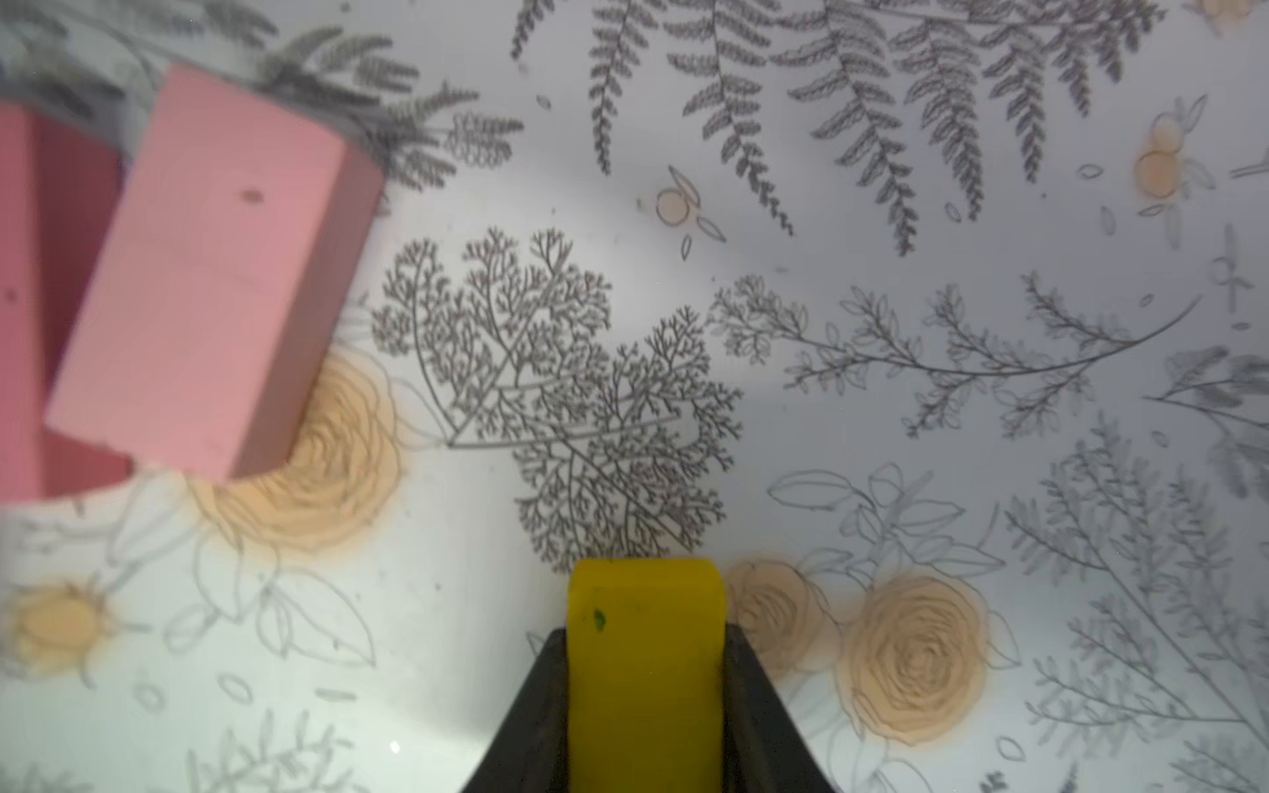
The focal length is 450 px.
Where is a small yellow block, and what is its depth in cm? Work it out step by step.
Location: (645, 606)
Opposite edges: (569, 676), (722, 676)
Size in the image = 722 - 569 = 153 px
Actual size ≈ 2.8 cm
Depth = focal length · actual size / size in the image = 450 · 2.8 / 153 = 8.2 cm
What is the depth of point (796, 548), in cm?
10.5
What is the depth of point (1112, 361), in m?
0.113
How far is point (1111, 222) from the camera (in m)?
0.112
